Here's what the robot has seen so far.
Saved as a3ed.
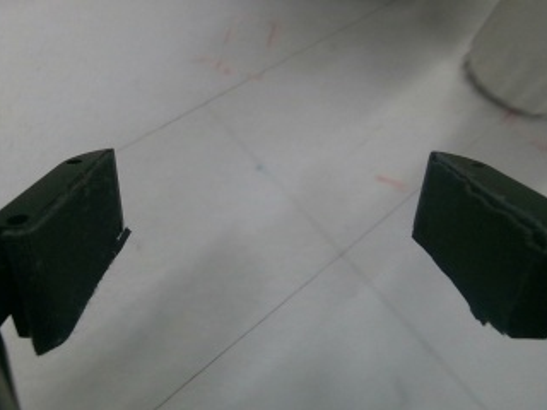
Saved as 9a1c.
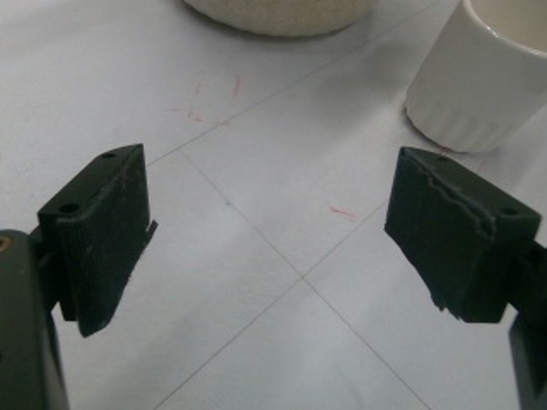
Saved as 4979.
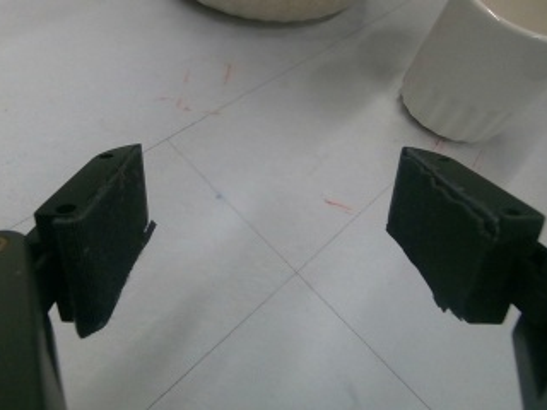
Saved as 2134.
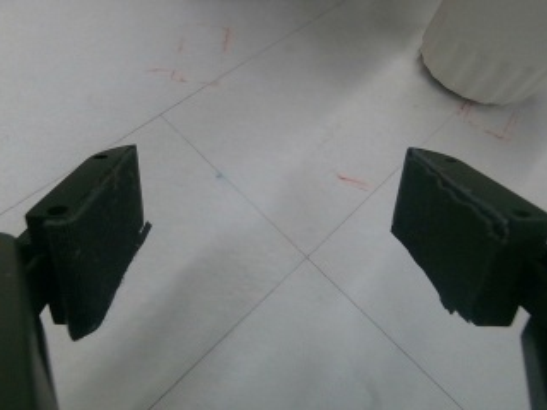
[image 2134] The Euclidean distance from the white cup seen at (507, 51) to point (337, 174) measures 8.7 cm.
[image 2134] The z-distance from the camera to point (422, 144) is 18.1 cm.
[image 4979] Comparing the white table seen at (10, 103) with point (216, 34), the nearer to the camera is the white table seen at (10, 103).
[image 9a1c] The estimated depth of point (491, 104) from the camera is 19.0 cm.
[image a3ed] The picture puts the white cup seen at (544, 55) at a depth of 16.4 cm.
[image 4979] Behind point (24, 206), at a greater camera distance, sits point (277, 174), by 3.4 cm.
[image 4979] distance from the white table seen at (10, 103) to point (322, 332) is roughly 18.8 cm
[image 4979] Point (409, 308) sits 16.3 cm from the camera.
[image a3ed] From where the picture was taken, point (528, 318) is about 7.4 cm away.
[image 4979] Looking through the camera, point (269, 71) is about 22.5 cm away.
